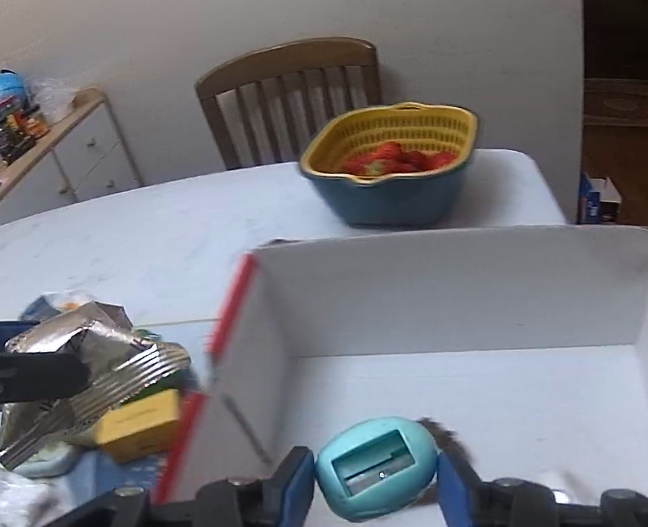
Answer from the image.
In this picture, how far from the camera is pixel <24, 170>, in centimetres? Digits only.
104.3

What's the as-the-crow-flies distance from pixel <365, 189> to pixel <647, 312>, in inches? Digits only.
10.6

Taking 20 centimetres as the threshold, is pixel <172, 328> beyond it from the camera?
yes

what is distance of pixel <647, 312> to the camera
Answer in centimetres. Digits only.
31.6

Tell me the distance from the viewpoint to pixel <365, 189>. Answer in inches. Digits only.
18.8

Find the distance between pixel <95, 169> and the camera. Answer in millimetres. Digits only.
1322

